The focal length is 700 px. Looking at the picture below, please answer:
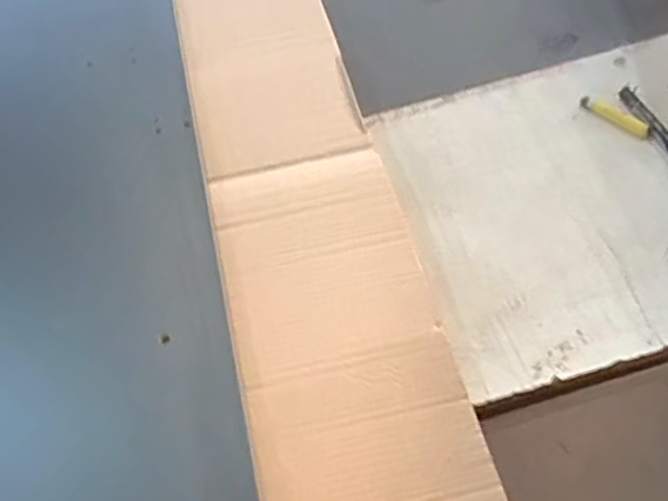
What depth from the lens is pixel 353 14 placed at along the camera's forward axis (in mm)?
1010

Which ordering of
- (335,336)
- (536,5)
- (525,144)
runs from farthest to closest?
1. (536,5)
2. (525,144)
3. (335,336)

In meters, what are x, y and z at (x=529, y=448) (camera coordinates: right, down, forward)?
(0.356, 0.360, 1.261)

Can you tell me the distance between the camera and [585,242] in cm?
73.1

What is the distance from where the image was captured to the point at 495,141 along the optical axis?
31.99 inches

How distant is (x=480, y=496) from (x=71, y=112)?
0.612 metres

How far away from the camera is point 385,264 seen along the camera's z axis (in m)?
0.683

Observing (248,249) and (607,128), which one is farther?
(607,128)

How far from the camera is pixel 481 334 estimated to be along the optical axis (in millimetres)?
679

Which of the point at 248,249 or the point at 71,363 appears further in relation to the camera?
the point at 71,363

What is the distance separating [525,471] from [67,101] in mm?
985

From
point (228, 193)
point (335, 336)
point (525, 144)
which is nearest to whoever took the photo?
point (335, 336)

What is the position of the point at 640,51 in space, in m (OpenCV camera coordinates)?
(0.381, -0.248, 0.871)

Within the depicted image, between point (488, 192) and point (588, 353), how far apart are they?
210 millimetres

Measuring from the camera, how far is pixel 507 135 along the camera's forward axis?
814mm

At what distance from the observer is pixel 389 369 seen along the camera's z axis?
0.628 metres

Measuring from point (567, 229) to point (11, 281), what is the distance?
64.2 cm

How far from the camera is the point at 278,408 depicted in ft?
1.963

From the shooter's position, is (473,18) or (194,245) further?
(473,18)

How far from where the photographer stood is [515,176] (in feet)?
2.582

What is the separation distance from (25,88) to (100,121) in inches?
3.63

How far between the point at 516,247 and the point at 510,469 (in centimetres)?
68.0

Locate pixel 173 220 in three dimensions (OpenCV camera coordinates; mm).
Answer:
(-196, -36, 849)
